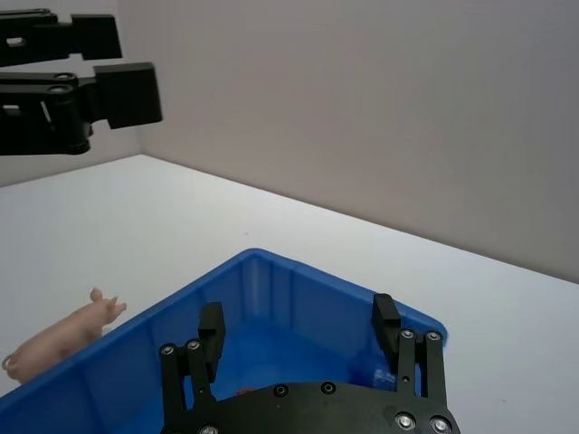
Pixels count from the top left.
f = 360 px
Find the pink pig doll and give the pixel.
(63, 330)
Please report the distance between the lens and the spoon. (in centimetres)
I don't see any spoon in this image.
